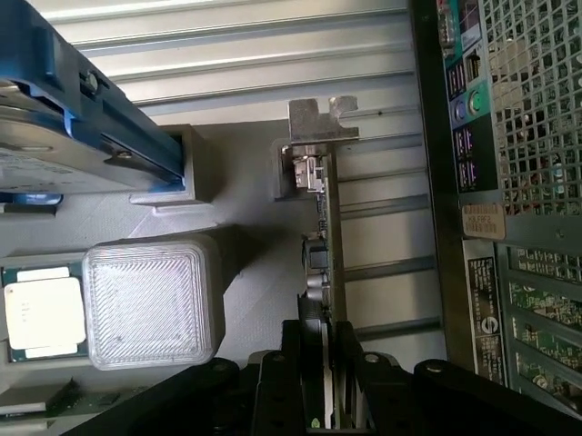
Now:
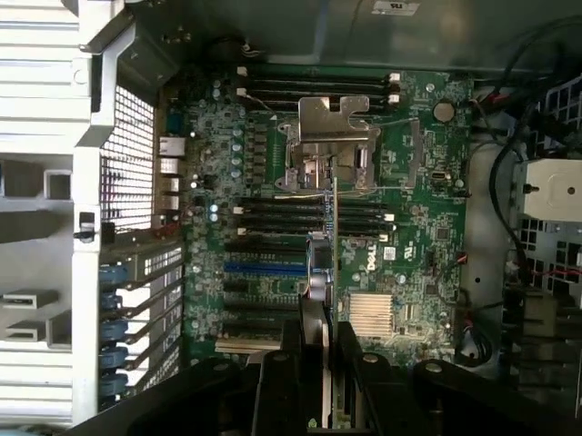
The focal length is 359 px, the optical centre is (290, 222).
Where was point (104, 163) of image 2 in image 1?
out of view
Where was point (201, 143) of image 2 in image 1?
hidden
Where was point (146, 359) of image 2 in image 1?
out of view
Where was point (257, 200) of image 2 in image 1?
out of view
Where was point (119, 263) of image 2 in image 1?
out of view
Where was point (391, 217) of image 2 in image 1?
out of view
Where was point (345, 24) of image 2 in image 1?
out of view
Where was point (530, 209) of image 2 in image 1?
out of view
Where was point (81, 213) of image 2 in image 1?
out of view
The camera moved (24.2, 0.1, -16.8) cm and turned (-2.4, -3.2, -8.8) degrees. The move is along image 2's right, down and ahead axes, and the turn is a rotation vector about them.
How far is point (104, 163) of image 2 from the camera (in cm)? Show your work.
Same point in image 1: out of view, so can't triangulate
Estimated depth ~ 22.3 cm
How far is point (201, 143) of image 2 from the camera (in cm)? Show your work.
Same point in image 1: hidden, so can't triangulate
Estimated depth ~ 36.3 cm
